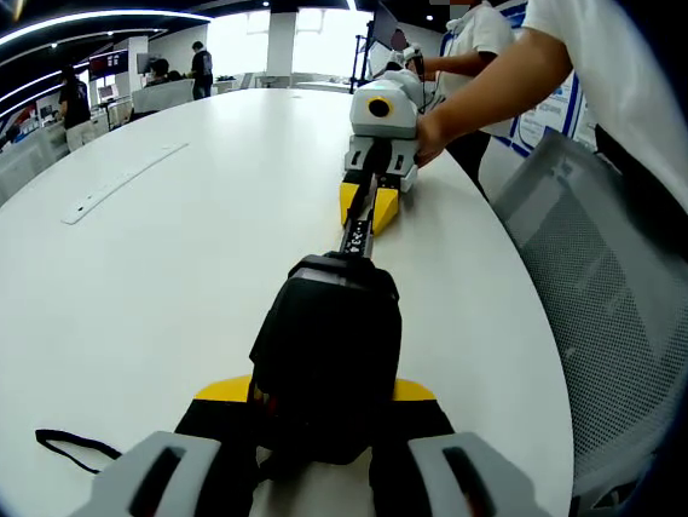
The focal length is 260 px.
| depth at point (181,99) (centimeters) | 137.8 |
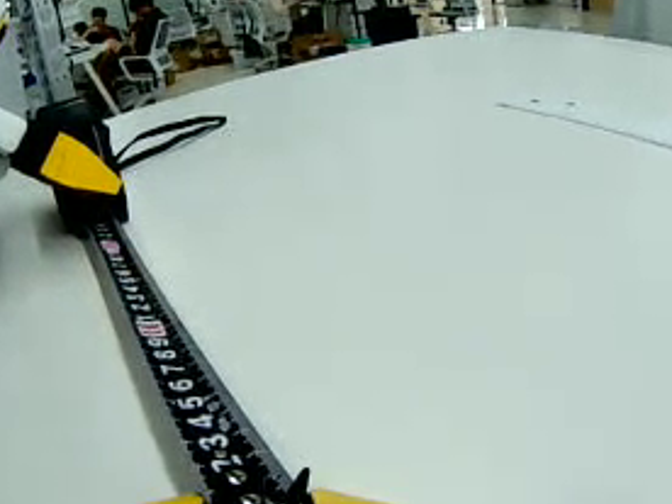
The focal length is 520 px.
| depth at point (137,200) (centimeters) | 34.3 |
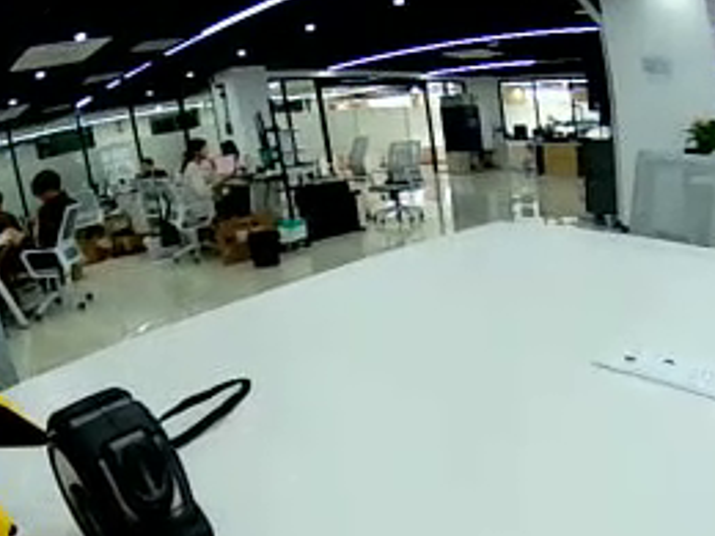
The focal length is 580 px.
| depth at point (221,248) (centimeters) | 466.7 |
